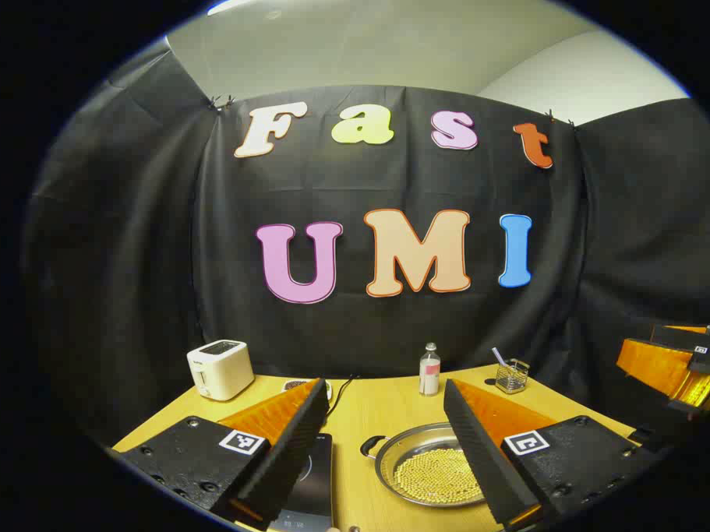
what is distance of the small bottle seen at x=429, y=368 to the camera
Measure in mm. Approx. 615 mm.
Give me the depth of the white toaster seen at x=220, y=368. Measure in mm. Approx. 572 mm.
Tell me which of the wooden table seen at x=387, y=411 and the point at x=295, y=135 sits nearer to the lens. The wooden table seen at x=387, y=411.
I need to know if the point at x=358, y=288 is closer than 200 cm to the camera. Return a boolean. True
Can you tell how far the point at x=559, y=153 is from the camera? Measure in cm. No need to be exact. Approx. 68 cm.
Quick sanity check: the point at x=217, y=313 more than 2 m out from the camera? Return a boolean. False
